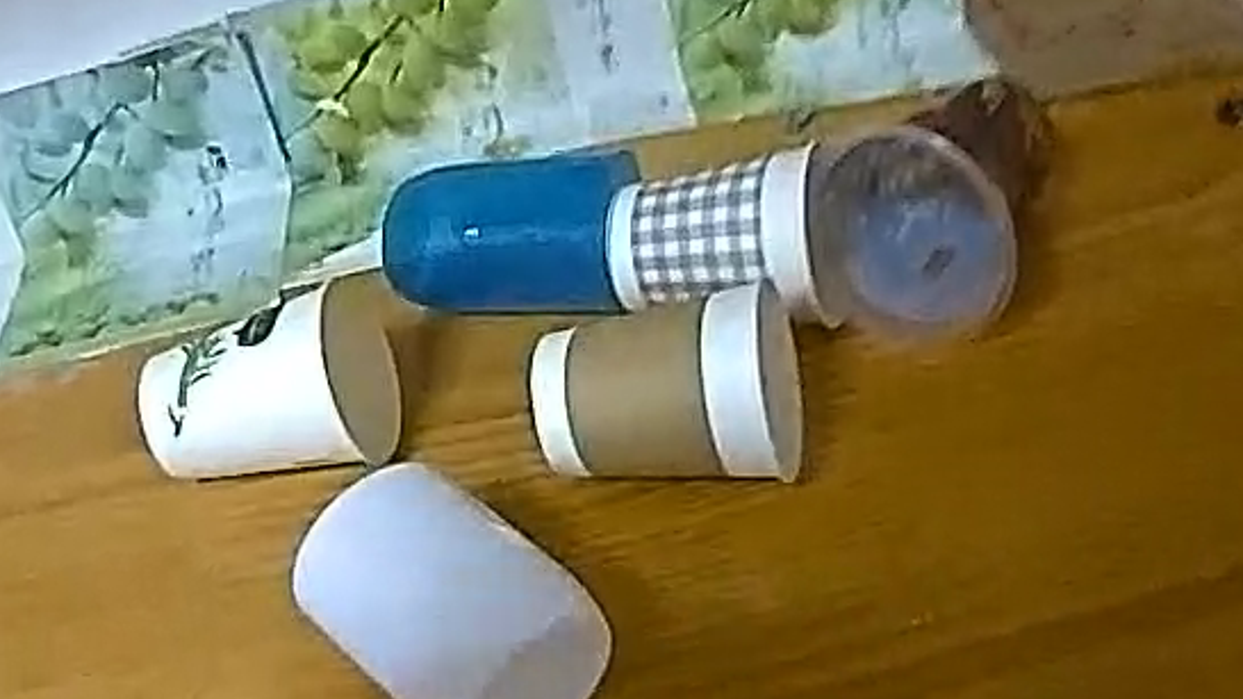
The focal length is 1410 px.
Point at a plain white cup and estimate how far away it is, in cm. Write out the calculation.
Position in the image: (479, 636)
Edges: (385, 691), (515, 532)
Size in pixels = sqrt((515 - 385)**2 + (691 - 532)**2) = 205 px
Actual size ~ 6.2 cm
Depth = focal length * actual size / size in pixels = 1410 * 6.2 / 205 = 42.6 cm
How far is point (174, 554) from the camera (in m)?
0.53
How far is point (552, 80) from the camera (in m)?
0.71
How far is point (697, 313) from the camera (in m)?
0.47
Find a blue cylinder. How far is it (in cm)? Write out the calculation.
Position in the image: (492, 235)
Edges: (509, 160), (509, 313)
Size in pixels = 313 - 160 = 153 px
Actual size ~ 6.3 cm
Depth = focal length * actual size / size in pixels = 1410 * 6.3 / 153 = 58.1 cm
